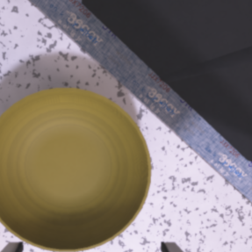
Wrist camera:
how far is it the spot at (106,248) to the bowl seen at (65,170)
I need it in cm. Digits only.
10.9
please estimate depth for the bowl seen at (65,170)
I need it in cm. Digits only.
26.8
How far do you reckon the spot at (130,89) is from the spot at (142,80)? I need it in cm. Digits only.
5.1
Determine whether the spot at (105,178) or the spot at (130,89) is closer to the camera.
spot at (105,178)
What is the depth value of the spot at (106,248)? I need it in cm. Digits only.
28.8
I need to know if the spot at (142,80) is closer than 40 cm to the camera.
no
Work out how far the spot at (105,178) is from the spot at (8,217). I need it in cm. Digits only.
11.0
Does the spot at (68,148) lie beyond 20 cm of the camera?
yes
